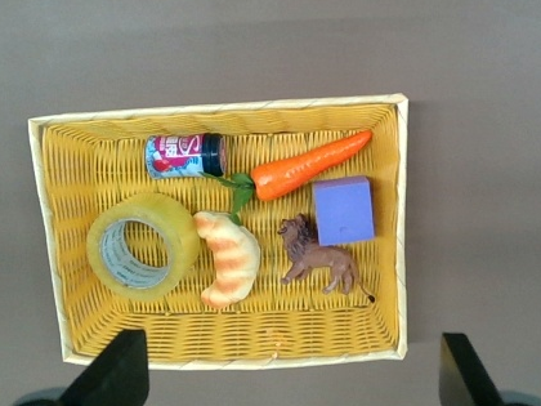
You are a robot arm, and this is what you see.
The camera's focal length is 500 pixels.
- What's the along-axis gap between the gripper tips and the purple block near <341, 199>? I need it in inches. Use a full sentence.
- Only counting the approach direction, the purple block near <341, 199> is forward of the fingertip plane by 14.3 in.
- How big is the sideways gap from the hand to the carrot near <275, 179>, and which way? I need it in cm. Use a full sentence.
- To be in line with the carrot near <275, 179>, the fingertips should slide 4.7 cm left.
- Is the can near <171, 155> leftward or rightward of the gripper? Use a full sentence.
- The lateral correction needed for the can near <171, 155> is to the left.
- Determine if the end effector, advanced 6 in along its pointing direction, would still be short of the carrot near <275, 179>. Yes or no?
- Yes
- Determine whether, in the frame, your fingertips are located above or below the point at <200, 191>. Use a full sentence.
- The fingertips appear below the point at <200, 191> in the frame.
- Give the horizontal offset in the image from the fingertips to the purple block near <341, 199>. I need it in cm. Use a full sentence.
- Measured sideways from the fingers, the position of the purple block near <341, 199> is 2.5 cm right.
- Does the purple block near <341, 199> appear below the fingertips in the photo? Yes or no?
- No.
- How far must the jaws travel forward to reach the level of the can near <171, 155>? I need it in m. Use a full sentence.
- Only counting the approach direction, the can near <171, 155> is forward of the fingertip plane by 0.371 m.
